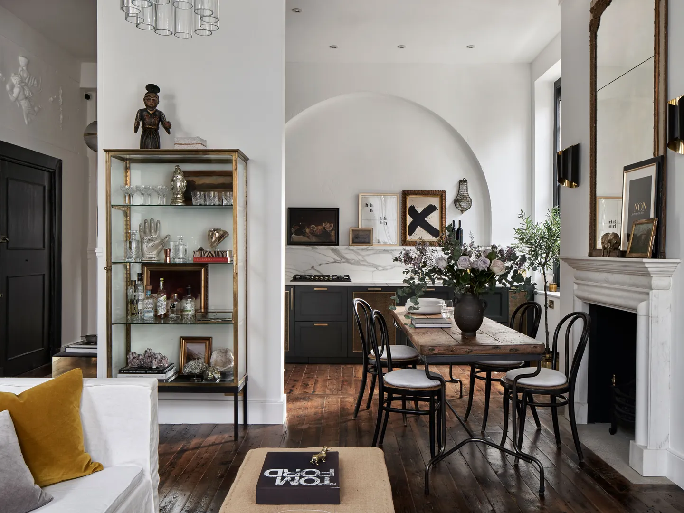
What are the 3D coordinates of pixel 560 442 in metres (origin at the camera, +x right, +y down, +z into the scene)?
(1.45, 1.23, 3.52)

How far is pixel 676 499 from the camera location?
2740mm

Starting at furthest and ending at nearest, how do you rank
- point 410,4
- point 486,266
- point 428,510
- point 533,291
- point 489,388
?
1. point 533,291
2. point 410,4
3. point 489,388
4. point 486,266
5. point 428,510

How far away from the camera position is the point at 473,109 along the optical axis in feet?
21.4

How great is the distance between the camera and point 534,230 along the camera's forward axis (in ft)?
18.4

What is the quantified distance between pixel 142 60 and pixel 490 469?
12.3 ft

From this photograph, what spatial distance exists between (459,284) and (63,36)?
202 inches

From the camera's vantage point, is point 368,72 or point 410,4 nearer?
point 410,4

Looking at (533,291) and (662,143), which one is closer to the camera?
(662,143)

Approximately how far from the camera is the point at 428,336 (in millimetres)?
3235

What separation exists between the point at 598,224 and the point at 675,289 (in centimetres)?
87

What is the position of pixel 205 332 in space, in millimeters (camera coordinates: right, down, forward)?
(-1011, 567, 3993)

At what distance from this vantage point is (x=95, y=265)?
6.79m

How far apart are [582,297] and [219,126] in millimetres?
2965

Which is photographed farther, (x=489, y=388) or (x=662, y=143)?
(x=489, y=388)

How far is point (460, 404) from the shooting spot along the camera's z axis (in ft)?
14.8

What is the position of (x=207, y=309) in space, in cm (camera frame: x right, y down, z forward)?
(-101, 40, 403)

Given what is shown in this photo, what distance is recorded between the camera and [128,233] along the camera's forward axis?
155 inches

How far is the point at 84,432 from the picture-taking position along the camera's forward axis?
214 cm

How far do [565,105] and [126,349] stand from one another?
154 inches

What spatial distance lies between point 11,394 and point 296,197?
4.89 m

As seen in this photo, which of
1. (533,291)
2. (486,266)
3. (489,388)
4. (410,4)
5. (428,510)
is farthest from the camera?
(533,291)

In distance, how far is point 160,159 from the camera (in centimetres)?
392
